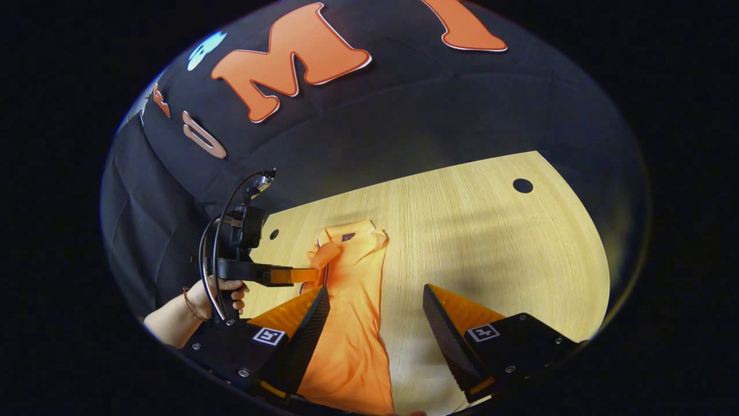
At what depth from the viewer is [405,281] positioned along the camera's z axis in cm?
31.1

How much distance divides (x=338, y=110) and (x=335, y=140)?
9.6 centimetres

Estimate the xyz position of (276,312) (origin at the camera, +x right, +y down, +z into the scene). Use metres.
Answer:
(-0.063, 0.076, 0.095)

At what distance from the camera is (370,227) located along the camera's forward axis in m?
0.456

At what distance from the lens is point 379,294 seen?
1.021 ft

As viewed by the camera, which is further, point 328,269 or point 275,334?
point 328,269

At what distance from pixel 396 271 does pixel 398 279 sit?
0.78 inches

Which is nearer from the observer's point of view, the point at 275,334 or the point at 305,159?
the point at 275,334

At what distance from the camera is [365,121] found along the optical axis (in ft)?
1.266

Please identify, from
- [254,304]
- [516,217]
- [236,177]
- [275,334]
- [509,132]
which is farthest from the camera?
[236,177]

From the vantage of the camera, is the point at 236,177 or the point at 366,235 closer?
the point at 366,235

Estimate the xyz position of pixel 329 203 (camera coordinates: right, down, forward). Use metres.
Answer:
(-0.138, -0.035, 0.623)

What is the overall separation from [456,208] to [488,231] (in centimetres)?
10.0

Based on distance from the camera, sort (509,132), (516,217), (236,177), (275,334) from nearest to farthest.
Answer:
(275,334)
(516,217)
(509,132)
(236,177)

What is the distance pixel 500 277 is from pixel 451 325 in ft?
0.756

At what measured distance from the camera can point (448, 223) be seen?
36.2 centimetres

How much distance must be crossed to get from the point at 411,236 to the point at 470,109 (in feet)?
1.161

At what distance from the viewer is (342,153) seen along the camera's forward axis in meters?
0.482

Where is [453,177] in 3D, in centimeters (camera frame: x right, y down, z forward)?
(22.2, -10.6, 45.3)

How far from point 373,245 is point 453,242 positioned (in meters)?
0.163

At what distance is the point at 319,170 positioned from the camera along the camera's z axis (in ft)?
1.781

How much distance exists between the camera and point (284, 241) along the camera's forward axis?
1.922 ft

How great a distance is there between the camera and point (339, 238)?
0.488 m
